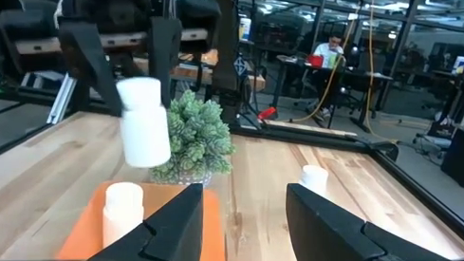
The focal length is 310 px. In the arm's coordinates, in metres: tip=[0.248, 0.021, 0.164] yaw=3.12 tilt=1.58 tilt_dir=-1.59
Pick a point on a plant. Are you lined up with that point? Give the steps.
Plant: at (199, 133)
Going straight down, the gripper lands: below the image
Offset right in the image ≈ -0.033 m
Offset up in the image ≈ 0.287 m
Image right, in the arm's axes = (cos(yaw), sin(yaw)) = (cos(3.12), sin(3.12)) = (-1.000, 0.022)
Image up, in the arm's axes = (-sin(yaw), cos(yaw)) = (-0.022, -1.000)
Move = offset right * image right + offset up * image up = -0.033 * (-1.000, 0.022) + 0.287 * (-0.022, -1.000) = (0.027, -0.288) m
New position = tip + move = (0.248, 0.021) + (0.027, -0.288) = (0.275, -0.267) m
Distance to move = sqrt(0.027^2 + (-0.288)^2) = 0.289 m
Lined up (within 0.02 m)? 0.289 >= 0.02, so no
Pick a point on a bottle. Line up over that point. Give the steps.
Bottle: at (144, 131)
Going straight down, the gripper lands: below the image
Offset right in the image ≈ -0.072 m
Offset up in the image ≈ 0.148 m
Image right, in the arm's axes = (cos(yaw), sin(yaw)) = (cos(3.12), sin(3.12)) = (-1.000, 0.022)
Image up, in the arm's axes = (-sin(yaw), cos(yaw)) = (-0.022, -1.000)
Move = offset right * image right + offset up * image up = -0.072 * (-1.000, 0.022) + 0.148 * (-0.022, -1.000) = (0.069, -0.150) m
New position = tip + move = (0.248, 0.021) + (0.069, -0.150) = (0.317, -0.129) m
Distance to move = sqrt(0.069^2 + (-0.150)^2) = 0.165 m
Lined up already (within 0.02 m)? 0.165 >= 0.02, so no
